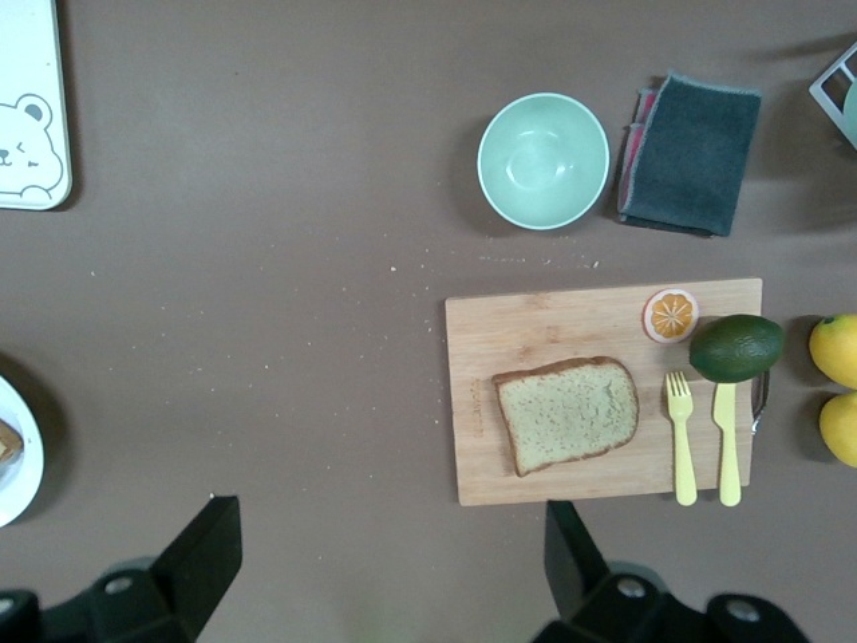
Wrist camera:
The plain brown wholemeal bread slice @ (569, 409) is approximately 0.14 m in width.
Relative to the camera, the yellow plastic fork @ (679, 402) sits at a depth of 0.55 m.
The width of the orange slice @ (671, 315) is 0.06 m.
